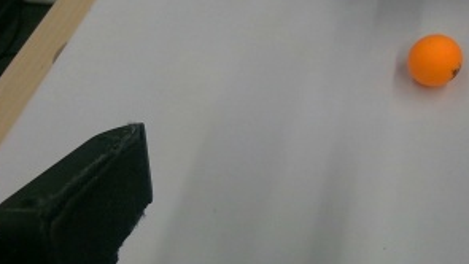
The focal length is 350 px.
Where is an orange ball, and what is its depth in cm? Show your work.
Pixel: (436, 56)
Endpoints: (434, 35), (434, 86)
Size in the image = 86 − 35 = 51 px
Physical size ≈ 3.8 cm
Depth = focal length × physical size ÷ size in the image = 350 × 3.8 ÷ 51 = 26.1 cm
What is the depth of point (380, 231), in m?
0.234
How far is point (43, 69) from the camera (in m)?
0.402
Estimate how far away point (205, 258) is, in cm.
24.6
